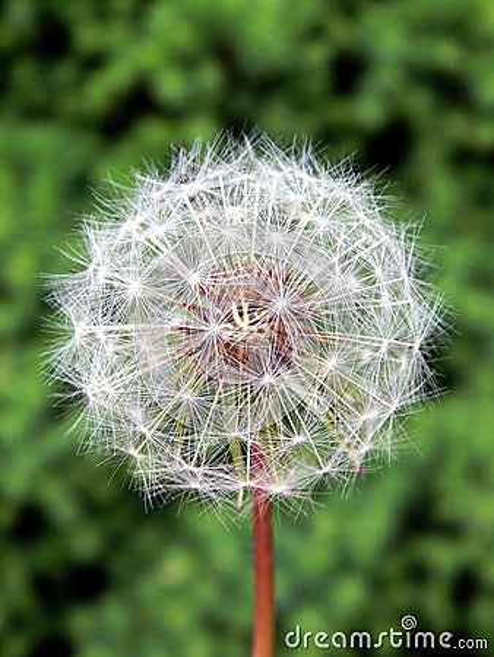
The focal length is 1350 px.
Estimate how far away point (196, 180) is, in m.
0.18
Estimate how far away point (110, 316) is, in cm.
17.0
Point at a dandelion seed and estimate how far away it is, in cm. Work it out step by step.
Position in the image: (244, 324)
Edge pixels: (51, 354), (437, 301)
Size in pixels = √((437 - 51)² + (354 - 301)²) = 390 px
True size ≈ 4.8 cm
Depth = focal length · true size / size in pixels = 1350 · 4.8 / 390 = 16.6 cm
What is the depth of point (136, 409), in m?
0.17
